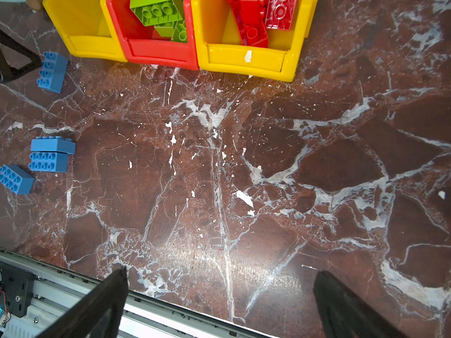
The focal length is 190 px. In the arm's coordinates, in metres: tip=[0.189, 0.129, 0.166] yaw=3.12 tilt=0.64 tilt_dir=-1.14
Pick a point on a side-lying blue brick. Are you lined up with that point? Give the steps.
Side-lying blue brick: at (49, 143)
Where the gripper would land, going straight down: (254, 224)
Offset right in the image ~ -0.333 m
Offset up in the image ~ 0.114 m
Image right, in the arm's axes = (cos(yaw), sin(yaw)) = (cos(3.12), sin(3.12)) = (-1.000, 0.022)
Image up, in the arm's axes = (-sin(yaw), cos(yaw)) = (-0.022, -1.000)
Move = offset right * image right + offset up * image up = -0.333 * (-1.000, 0.022) + 0.114 * (-0.022, -1.000) = (0.330, -0.121) m
New position = tip + move = (0.189, 0.129) + (0.330, -0.121) = (0.519, 0.008) m
Length of the move = sqrt(0.330**2 + (-0.121)**2) = 0.351 m
Lined up (within 0.02 m)? 0.351 >= 0.02, so no
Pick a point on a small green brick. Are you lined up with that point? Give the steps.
Small green brick: at (179, 34)
Where the gripper would land, going straight down: (254, 224)
Offset right in the image ~ -0.099 m
Offset up in the image ~ 0.250 m
Image right, in the arm's axes = (cos(yaw), sin(yaw)) = (cos(3.12), sin(3.12)) = (-1.000, 0.022)
Image up, in the arm's axes = (-sin(yaw), cos(yaw)) = (-0.022, -1.000)
Move = offset right * image right + offset up * image up = -0.099 * (-1.000, 0.022) + 0.250 * (-0.022, -1.000) = (0.093, -0.252) m
New position = tip + move = (0.189, 0.129) + (0.093, -0.252) = (0.282, -0.123) m
Length of the move = sqrt(0.093**2 + (-0.252)**2) = 0.269 m
Lined up (within 0.02 m)? 0.269 >= 0.02, so no
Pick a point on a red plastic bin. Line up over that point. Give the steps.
Red plastic bin: at (143, 49)
Where the gripper would land, going straight down: (254, 224)
Offset right in the image ~ -0.143 m
Offset up in the image ~ 0.223 m
Image right, in the arm's axes = (cos(yaw), sin(yaw)) = (cos(3.12), sin(3.12)) = (-1.000, 0.022)
Image up, in the arm's axes = (-sin(yaw), cos(yaw)) = (-0.022, -1.000)
Move = offset right * image right + offset up * image up = -0.143 * (-1.000, 0.022) + 0.223 * (-0.022, -1.000) = (0.138, -0.226) m
New position = tip + move = (0.189, 0.129) + (0.138, -0.226) = (0.327, -0.097) m
Length of the move = sqrt(0.138**2 + (-0.226)**2) = 0.265 m
Lined up before moving (within 0.02 m)? 0.265 >= 0.02, so no
